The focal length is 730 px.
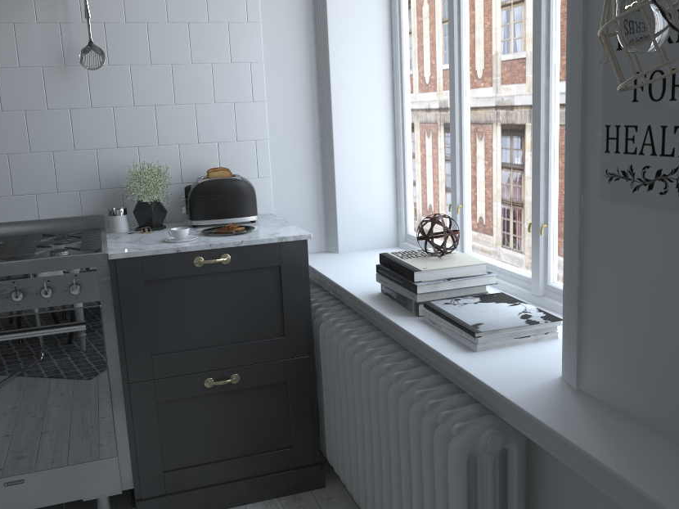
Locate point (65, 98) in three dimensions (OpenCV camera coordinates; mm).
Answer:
(-1105, -628, 2947)

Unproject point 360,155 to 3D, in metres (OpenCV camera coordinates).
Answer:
(0.09, -0.45, 3.29)

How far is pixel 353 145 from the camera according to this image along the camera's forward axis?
327 centimetres

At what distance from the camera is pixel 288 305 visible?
108 inches

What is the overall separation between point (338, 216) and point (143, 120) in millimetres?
936

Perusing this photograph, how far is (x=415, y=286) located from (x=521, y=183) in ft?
1.76

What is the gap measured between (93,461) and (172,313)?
60 centimetres

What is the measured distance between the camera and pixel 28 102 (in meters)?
2.91

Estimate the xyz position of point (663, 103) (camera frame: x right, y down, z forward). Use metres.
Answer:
(0.59, -0.27, 1.31)

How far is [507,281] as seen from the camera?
254 cm

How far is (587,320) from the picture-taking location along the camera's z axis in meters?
1.59

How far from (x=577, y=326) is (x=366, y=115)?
188 centimetres

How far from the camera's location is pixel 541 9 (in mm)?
2157

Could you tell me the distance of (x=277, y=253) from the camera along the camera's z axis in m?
2.70

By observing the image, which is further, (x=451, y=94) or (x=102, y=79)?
(x=102, y=79)

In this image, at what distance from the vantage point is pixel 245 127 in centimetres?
319

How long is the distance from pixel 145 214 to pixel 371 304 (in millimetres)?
1079

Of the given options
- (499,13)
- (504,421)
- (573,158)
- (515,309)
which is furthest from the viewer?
(499,13)

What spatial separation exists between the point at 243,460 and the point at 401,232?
1254mm

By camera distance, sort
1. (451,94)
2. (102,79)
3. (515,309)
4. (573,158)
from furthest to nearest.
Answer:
(102,79), (451,94), (515,309), (573,158)

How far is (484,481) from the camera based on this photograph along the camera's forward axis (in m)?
1.81

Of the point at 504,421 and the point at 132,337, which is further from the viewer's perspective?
the point at 132,337
